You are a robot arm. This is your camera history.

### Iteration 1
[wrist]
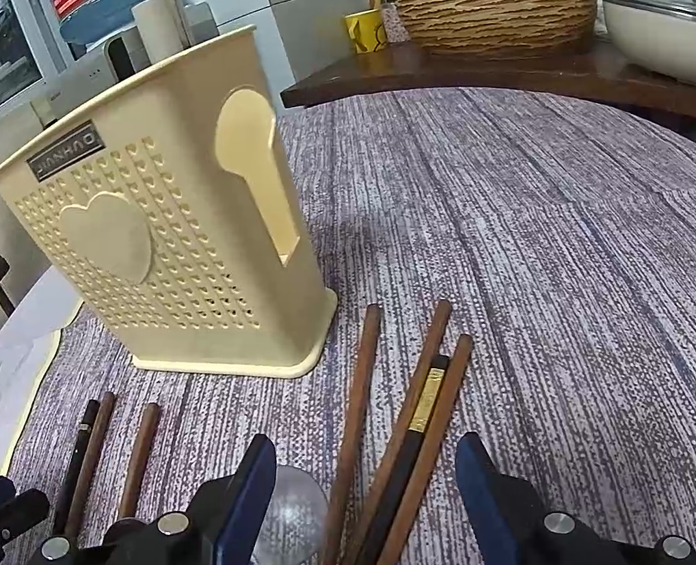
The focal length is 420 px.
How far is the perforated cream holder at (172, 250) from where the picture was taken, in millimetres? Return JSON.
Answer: {"value_mm": 161}
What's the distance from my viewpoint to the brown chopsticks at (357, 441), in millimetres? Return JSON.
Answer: {"value_mm": 166}
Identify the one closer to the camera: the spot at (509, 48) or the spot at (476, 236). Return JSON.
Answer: {"value": "spot at (476, 236)"}

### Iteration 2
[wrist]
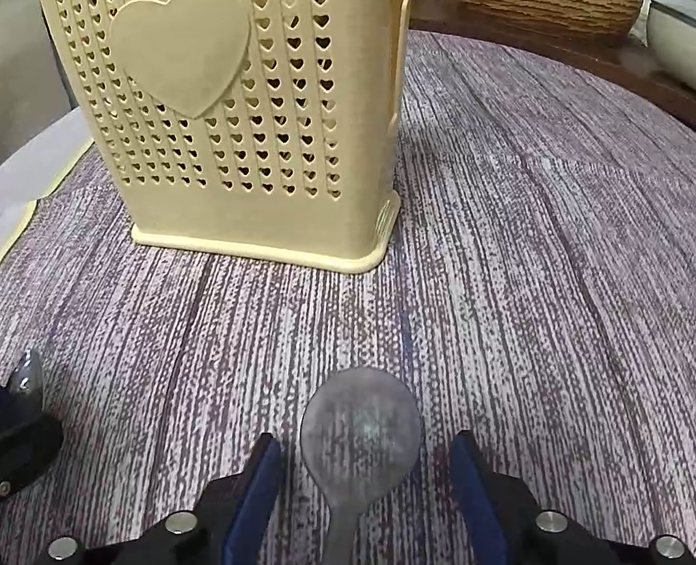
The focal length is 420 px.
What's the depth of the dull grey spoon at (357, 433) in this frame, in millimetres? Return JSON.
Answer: {"value_mm": 114}
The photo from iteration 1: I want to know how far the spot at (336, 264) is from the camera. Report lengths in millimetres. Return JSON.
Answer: {"value_mm": 266}
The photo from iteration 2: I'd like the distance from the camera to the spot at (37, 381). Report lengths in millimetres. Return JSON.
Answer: {"value_mm": 140}
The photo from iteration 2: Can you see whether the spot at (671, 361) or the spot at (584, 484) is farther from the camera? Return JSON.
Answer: {"value": "spot at (671, 361)"}
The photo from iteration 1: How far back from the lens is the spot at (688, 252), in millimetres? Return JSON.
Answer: {"value_mm": 195}
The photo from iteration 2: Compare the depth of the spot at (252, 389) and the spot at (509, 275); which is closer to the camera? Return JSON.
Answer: {"value": "spot at (252, 389)"}
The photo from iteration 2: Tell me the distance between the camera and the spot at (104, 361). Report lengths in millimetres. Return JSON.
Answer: {"value_mm": 149}
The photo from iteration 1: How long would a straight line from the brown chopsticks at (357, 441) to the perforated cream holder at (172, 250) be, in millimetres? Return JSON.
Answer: {"value_mm": 110}
